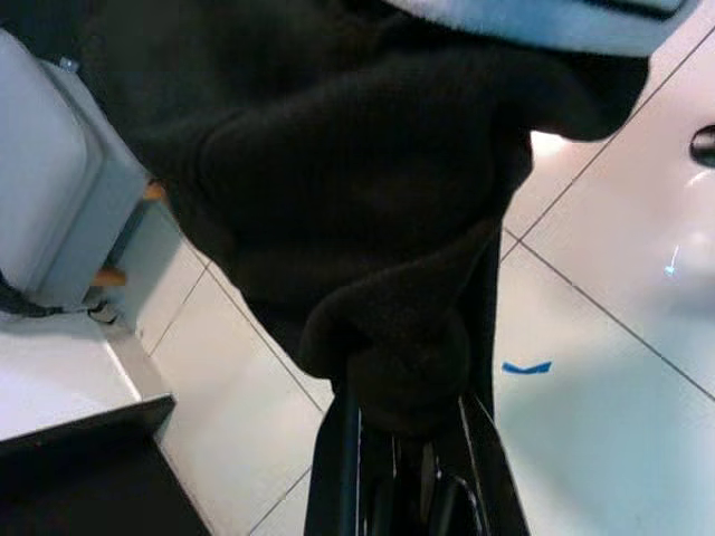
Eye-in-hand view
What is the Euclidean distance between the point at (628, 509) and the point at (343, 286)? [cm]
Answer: 85.9
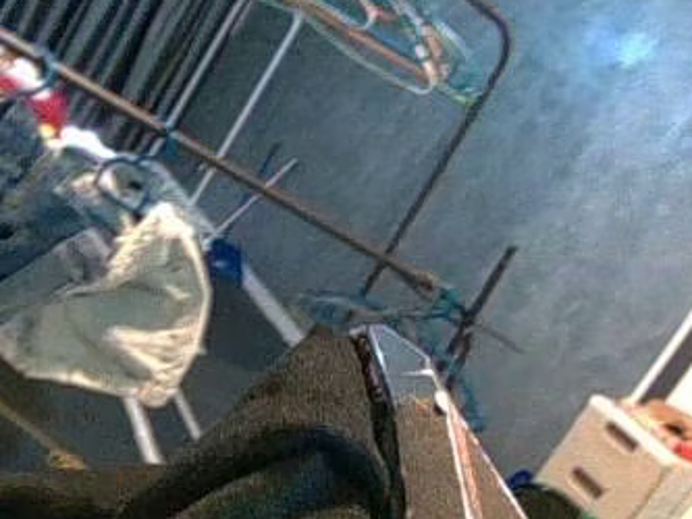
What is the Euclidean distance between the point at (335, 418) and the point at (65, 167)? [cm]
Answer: 93.7
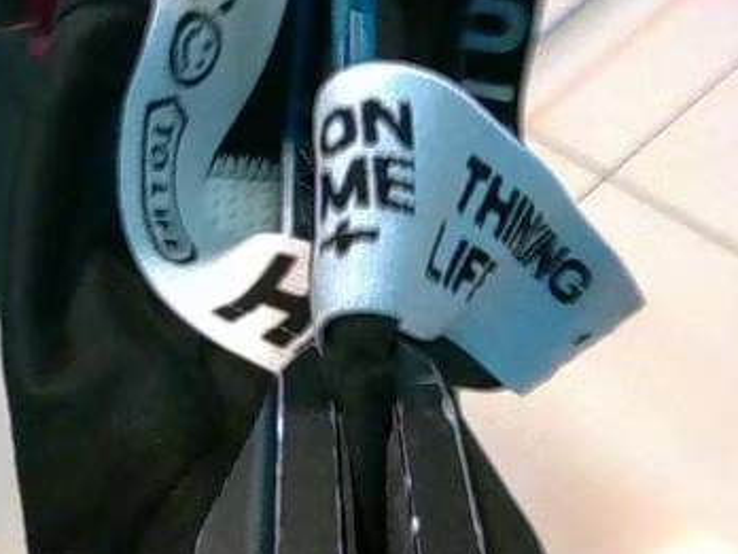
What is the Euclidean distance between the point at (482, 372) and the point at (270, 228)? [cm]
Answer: 5.0
